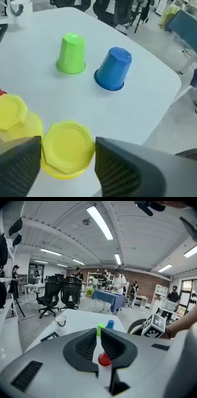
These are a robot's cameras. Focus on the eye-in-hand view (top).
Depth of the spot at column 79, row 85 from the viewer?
roughly 26 cm
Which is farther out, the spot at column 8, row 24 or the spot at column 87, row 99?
the spot at column 8, row 24
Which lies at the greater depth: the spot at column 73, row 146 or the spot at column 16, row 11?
the spot at column 16, row 11
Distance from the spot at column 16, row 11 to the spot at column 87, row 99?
roughly 36 cm
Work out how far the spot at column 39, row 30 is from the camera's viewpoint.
roughly 34 cm
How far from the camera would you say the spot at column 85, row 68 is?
roughly 29 cm
